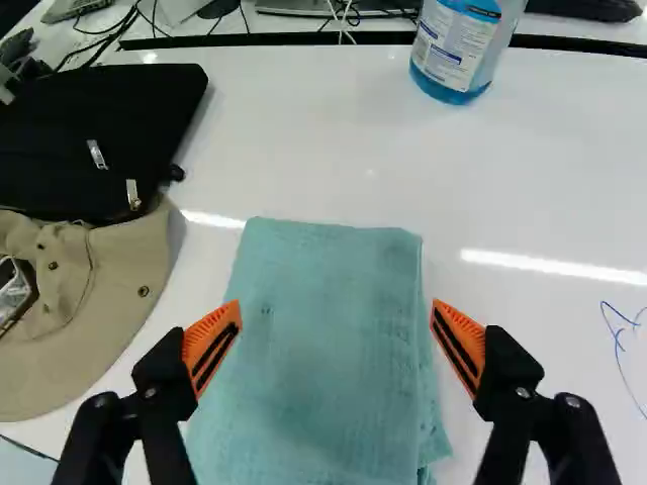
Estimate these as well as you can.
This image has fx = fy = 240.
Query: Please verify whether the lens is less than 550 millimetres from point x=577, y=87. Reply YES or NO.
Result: YES
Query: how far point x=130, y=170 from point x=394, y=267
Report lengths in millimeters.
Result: 302
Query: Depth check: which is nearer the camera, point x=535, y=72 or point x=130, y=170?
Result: point x=130, y=170
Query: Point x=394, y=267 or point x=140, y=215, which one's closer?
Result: point x=394, y=267
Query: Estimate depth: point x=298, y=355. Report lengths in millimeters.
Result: 200
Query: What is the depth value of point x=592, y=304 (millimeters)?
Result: 214
